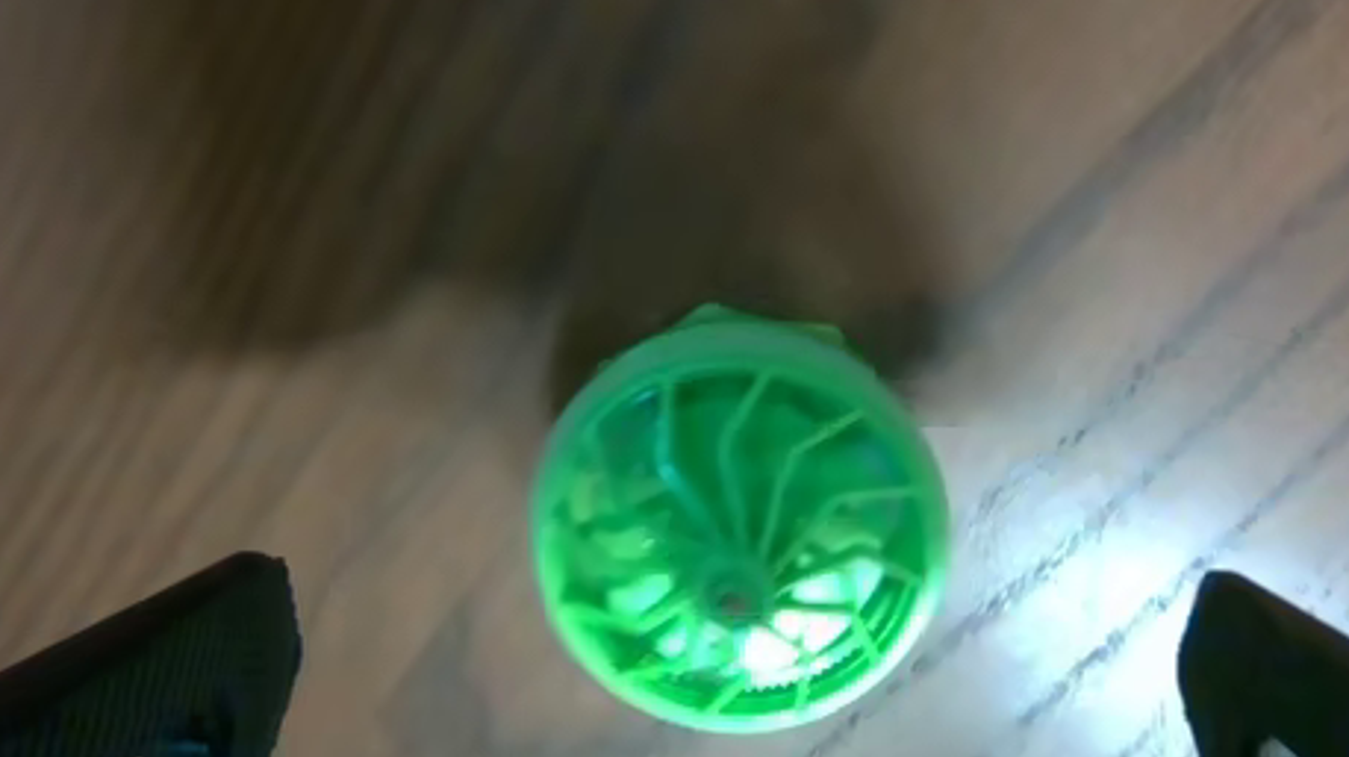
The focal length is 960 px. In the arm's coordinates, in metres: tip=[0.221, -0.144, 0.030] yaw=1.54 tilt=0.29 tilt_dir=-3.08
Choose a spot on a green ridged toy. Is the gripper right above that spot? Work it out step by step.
Green ridged toy: at (737, 505)
Where the gripper would land: (728, 564)
Offset right in the image: about 0.001 m
Offset up in the image: about 0.007 m
Image right, in the arm's axes = (cos(yaw), sin(yaw)) = (cos(1.54), sin(1.54)) = (0.031, 1.000)
Image up, in the arm's axes = (-sin(yaw), cos(yaw)) = (-1.000, 0.031)
Move = offset right * image right + offset up * image up = 0.001 * (0.031, 1.000) + 0.007 * (-1.000, 0.031) = (-0.007, 0.001) m
New position = tip + move = (0.221, -0.144) + (-0.007, 0.001) = (0.214, -0.143) m
Length of the move = sqrt((-0.007)^2 + 0.001^2) = 0.007 m
Lined up (within 0.02 m)? 0.007 < 0.02, so yes
